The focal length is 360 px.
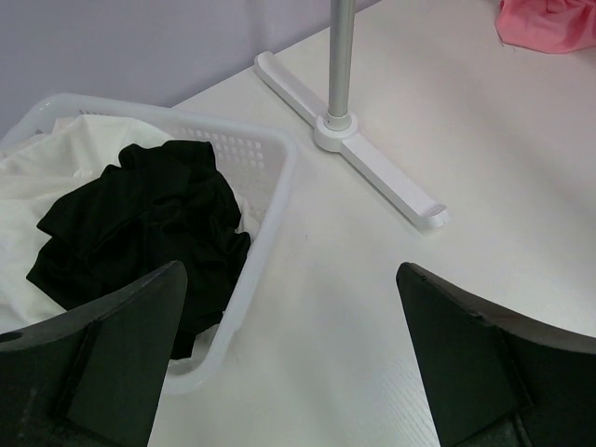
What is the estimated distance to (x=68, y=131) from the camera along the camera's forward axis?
15.39 inches

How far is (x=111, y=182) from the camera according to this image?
0.322 metres

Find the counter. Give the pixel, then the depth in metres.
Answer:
(484, 130), 0.469 metres

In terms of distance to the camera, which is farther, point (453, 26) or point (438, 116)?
point (453, 26)

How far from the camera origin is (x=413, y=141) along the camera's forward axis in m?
0.474

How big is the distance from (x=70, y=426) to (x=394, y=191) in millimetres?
389

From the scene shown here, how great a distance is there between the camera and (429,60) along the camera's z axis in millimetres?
536

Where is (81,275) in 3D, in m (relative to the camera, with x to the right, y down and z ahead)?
(-0.185, 0.041, 0.306)

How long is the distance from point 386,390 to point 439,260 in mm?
149

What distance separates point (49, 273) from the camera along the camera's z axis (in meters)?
0.299

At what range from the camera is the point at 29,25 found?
15.51 inches

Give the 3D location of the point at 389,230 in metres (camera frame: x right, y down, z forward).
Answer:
(0.105, 0.004, 0.422)

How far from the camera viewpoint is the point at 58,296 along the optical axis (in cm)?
29.8

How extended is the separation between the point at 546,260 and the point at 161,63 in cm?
54.1

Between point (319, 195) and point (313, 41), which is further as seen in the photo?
point (313, 41)

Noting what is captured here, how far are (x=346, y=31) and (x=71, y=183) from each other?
314 mm

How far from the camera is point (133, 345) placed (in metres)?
0.101

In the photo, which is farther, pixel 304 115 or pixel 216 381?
pixel 304 115
